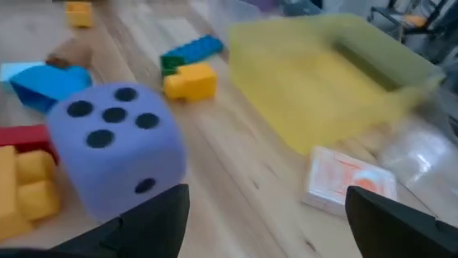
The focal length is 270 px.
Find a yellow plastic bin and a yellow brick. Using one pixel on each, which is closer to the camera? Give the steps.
Yellow plastic bin: pixel (330, 78), depth ~ 42.4 cm
Yellow brick: pixel (39, 201), depth ~ 19.5 cm
Comparison: 19.5 < 42.4
Closer: yellow brick
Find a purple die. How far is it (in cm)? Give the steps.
Location: (117, 137)
Edges: (66, 170), (172, 115)
Size in the image = sqrt((172 - 66)**2 + (170 - 115)**2) = 119 px
Physical size ~ 7.5 cm
Depth = focal length * physical size / size in the image = 270 * 7.5 / 119 = 17.0 cm
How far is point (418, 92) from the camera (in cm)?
34.0
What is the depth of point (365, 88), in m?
0.427
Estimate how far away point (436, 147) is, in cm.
36.1
